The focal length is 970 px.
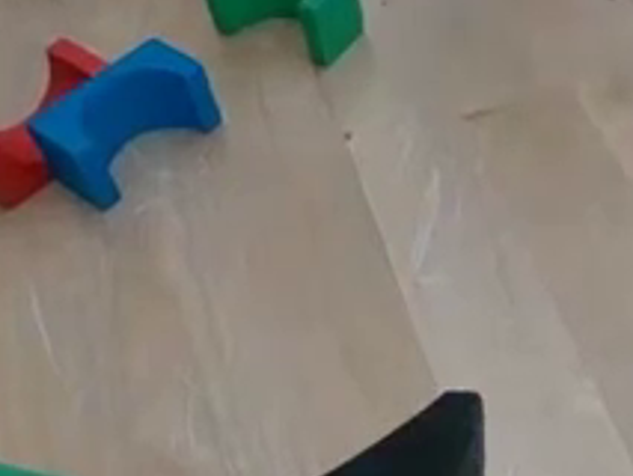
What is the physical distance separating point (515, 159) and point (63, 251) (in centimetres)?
16.7

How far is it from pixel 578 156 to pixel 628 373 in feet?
0.323

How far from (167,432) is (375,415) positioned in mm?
64

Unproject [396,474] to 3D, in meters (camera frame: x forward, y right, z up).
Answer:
(0.081, 0.007, -0.020)

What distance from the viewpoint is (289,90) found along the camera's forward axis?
41.2cm

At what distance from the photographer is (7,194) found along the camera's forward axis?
38.9cm

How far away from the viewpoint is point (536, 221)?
339mm

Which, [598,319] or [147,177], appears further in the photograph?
[147,177]

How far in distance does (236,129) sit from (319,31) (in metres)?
0.052

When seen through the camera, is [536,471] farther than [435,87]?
No

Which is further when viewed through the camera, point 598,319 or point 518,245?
point 518,245

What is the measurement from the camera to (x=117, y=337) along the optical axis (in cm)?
34.3

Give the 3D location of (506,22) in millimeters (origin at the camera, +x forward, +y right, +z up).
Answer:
(416, 83, 94)

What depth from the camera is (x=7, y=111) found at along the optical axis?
43.4 cm

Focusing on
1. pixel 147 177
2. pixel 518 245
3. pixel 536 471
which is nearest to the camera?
pixel 536 471

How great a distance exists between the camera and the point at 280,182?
37.7 centimetres

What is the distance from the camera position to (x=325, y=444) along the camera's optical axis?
299mm

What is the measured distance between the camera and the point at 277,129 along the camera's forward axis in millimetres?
397

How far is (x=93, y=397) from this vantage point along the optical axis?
32.9 cm

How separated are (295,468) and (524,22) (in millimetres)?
223

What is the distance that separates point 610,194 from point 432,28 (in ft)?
0.409

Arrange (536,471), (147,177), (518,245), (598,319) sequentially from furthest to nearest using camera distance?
(147,177) → (518,245) → (598,319) → (536,471)

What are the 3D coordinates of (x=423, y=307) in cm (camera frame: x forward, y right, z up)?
(32.5, 3.7, -2.3)
